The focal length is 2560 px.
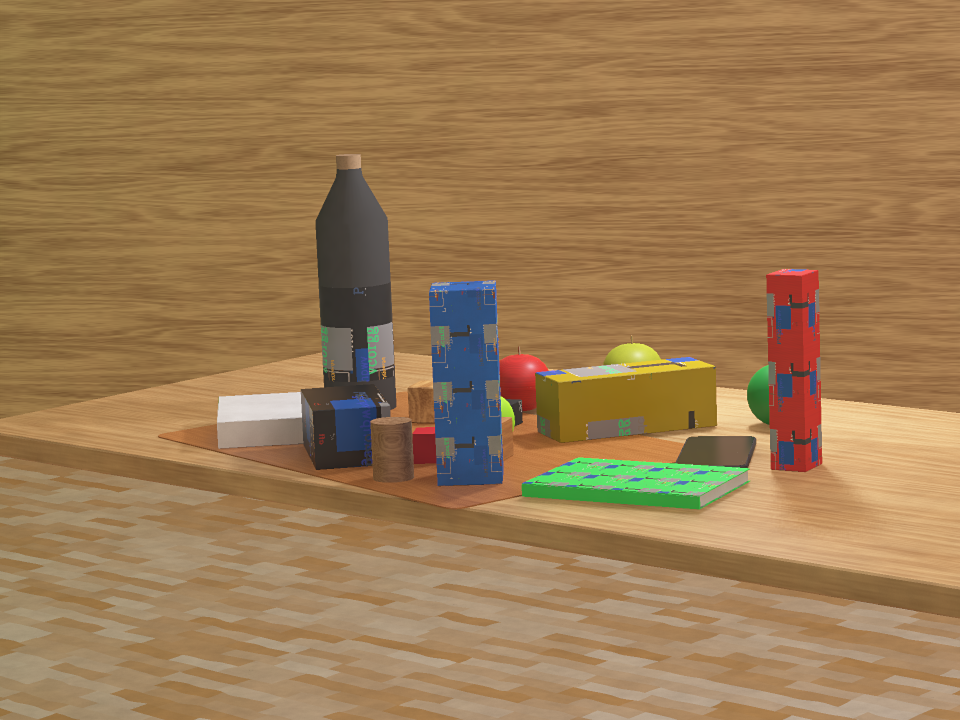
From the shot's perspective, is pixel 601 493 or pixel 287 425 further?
pixel 287 425

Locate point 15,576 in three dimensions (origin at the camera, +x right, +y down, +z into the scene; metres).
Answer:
(-0.949, 0.442, 5.230)

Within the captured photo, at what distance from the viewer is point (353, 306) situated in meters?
3.079

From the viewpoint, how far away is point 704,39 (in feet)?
19.389

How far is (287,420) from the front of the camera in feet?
9.601

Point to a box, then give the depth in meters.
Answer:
(341, 424), 2.782 meters

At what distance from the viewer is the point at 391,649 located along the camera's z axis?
4.578 meters

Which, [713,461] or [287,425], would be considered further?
[287,425]

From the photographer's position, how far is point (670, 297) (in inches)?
237.46

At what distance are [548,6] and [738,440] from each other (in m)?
3.297

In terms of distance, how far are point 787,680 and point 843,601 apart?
515mm

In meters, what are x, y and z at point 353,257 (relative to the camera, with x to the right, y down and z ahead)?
(-0.152, -0.123, 3.070)

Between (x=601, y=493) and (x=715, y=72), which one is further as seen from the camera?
(x=715, y=72)

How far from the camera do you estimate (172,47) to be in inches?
244.57

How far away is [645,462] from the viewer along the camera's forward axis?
268.7 centimetres

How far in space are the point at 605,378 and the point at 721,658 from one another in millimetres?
1655

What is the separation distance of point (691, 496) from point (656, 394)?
39.4 cm

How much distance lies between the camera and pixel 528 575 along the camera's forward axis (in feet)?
16.612
